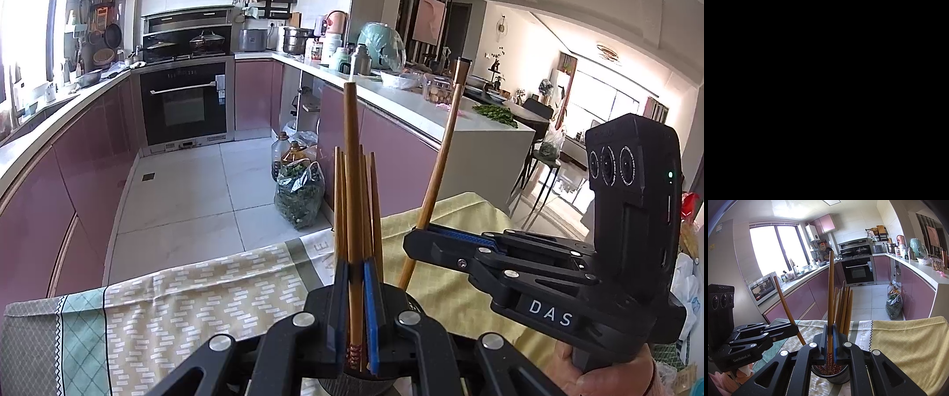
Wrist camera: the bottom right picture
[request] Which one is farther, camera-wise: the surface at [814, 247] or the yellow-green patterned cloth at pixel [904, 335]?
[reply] surface at [814, 247]
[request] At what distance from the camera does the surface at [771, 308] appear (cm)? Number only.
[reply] 74.5
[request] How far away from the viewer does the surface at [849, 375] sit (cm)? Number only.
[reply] 15.8
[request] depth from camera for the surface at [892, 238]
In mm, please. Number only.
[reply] 1446
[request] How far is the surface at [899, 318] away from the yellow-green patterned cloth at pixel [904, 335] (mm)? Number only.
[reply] 1138
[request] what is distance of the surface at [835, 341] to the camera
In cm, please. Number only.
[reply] 8.7
